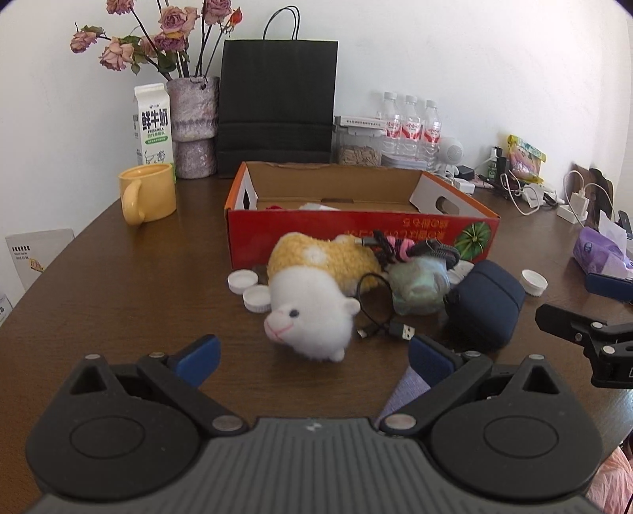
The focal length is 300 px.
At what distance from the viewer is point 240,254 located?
29.7 cm

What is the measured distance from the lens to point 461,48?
61.3 centimetres

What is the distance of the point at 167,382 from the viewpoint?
0.073 meters

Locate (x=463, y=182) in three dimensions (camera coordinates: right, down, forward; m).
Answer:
(0.392, -0.217, 0.689)

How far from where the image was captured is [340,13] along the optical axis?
1.811 ft

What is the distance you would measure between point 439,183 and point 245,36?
582mm

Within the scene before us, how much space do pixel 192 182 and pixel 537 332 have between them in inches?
26.71

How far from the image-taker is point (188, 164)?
2.008ft

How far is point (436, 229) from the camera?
1.030ft

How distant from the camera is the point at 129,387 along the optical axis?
0.077 metres

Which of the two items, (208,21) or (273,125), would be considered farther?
(273,125)

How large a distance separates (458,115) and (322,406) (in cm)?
87.4

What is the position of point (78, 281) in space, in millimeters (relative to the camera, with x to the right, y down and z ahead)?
(-284, 20, 270)

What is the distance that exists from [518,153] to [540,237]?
1.567 ft

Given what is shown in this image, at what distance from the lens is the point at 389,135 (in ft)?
2.271

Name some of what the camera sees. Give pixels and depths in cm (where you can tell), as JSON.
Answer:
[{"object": "plush sheep", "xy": [313, 293], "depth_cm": 20.8}, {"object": "brown table", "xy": [119, 285], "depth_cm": 27.4}, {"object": "red cardboard box", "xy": [356, 233]}]

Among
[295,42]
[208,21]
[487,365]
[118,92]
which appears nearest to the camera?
[487,365]

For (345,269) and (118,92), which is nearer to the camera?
(345,269)
